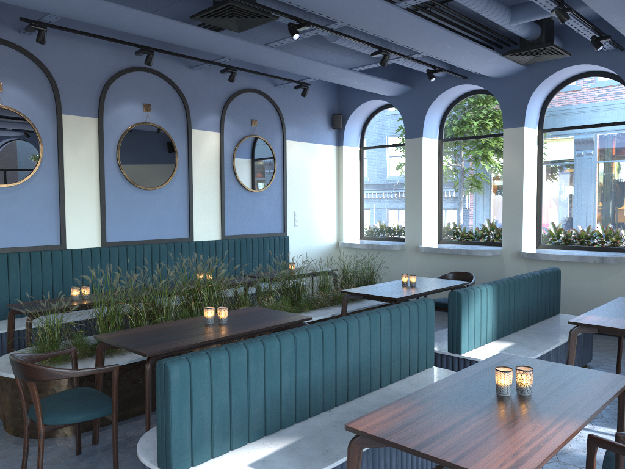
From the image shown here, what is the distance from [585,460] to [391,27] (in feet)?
13.4

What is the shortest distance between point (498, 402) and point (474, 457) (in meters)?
0.59

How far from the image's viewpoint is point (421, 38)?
571 cm

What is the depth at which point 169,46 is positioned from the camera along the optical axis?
7083mm

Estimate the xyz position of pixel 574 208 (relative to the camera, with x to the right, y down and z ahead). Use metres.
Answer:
(3.58, -0.35, 7.41)

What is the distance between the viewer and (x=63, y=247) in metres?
6.16

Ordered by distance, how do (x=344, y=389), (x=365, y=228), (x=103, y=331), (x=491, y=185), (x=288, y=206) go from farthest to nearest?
(x=365, y=228), (x=288, y=206), (x=491, y=185), (x=103, y=331), (x=344, y=389)

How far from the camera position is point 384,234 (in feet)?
31.5

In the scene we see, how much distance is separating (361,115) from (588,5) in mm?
4600

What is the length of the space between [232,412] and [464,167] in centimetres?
678

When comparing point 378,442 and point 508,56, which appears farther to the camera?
point 508,56

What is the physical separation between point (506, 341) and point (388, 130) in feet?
18.1

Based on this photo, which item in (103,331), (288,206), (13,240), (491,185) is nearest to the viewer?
(103,331)

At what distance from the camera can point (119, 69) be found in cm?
660

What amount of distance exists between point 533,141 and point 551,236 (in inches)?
53.2

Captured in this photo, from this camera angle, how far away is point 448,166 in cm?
868

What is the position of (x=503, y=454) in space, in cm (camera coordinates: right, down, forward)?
(67, 77, 190)

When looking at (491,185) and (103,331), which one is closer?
(103,331)

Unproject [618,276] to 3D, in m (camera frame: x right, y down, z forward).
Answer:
(3.74, 0.52, 6.61)

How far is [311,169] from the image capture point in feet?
29.9

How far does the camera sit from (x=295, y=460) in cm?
251

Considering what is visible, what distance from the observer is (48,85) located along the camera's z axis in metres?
6.00

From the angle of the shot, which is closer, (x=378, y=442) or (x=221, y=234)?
(x=378, y=442)
